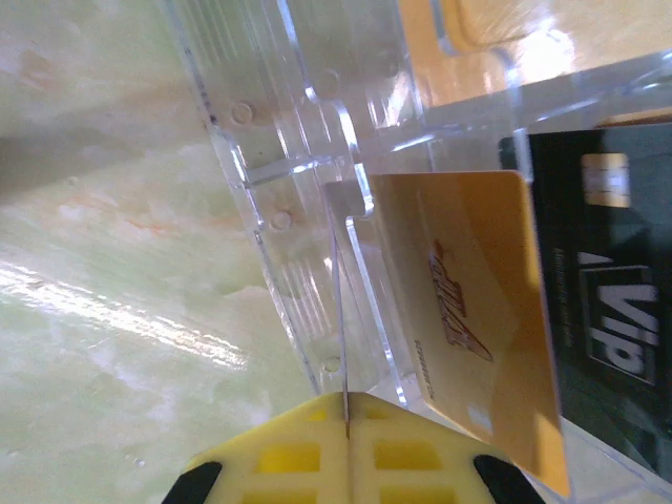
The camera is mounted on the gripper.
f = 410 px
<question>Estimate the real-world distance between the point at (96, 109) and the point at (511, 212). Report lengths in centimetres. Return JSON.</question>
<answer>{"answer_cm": 12.0}</answer>
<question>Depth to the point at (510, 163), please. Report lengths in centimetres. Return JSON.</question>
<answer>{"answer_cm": 10.3}</answer>
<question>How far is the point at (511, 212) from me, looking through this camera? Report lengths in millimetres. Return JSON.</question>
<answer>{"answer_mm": 81}</answer>
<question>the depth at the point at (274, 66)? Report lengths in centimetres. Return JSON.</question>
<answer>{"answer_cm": 12.9}</answer>
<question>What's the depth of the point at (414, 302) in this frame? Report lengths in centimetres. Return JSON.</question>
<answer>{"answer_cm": 12.7}</answer>
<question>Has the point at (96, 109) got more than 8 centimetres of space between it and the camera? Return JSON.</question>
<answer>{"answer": true}</answer>
